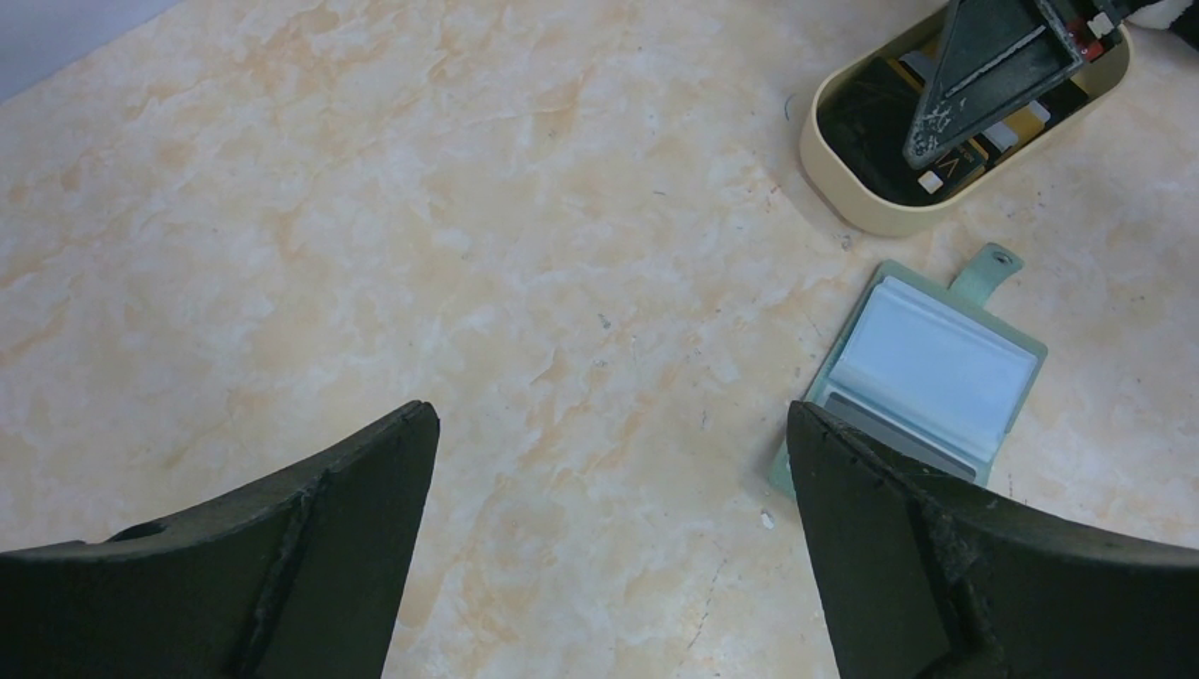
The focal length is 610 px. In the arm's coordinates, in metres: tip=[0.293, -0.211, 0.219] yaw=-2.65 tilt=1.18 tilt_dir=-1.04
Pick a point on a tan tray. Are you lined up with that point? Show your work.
Tan tray: at (884, 218)
Spot straight below the gripper: (645, 486)
Offset right in the picture ≈ 0.139 m
Offset up in the picture ≈ 0.142 m
Picture right, in the arm's axes = (cos(yaw), sin(yaw)) = (cos(-2.65), sin(-2.65)) = (-0.882, -0.472)
Picture up, in the arm's axes = (-sin(yaw), cos(yaw)) = (0.472, -0.882)
Move = offset right * picture right + offset up * picture up = 0.139 * (-0.882, -0.472) + 0.142 * (0.472, -0.882) = (-0.056, -0.191) m
Goal = tip + move = (0.293, -0.211) + (-0.056, -0.191) = (0.237, -0.402) m
Length of the move = sqrt((-0.056)^2 + (-0.191)^2) = 0.199 m
Lined up (within 0.02 m)? 0.199 >= 0.02, so no
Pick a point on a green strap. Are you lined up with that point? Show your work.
Green strap: at (997, 262)
Spot straight below the gripper: (645, 486)
Offset right in the picture ≈ 0.194 m
Offset up in the picture ≈ 0.112 m
Picture right, in the arm's axes = (cos(yaw), sin(yaw)) = (cos(-2.65), sin(-2.65)) = (-0.882, -0.472)
Picture up, in the arm's axes = (-sin(yaw), cos(yaw)) = (0.472, -0.882)
Move = offset right * picture right + offset up * picture up = 0.194 * (-0.882, -0.472) + 0.112 * (0.472, -0.882) = (-0.118, -0.190) m
Goal = tip + move = (0.293, -0.211) + (-0.118, -0.190) = (0.175, -0.401) m
Length of the move = sqrt((-0.118)^2 + (-0.190)^2) = 0.224 m
Lined up (within 0.02 m)? 0.224 >= 0.02, so no
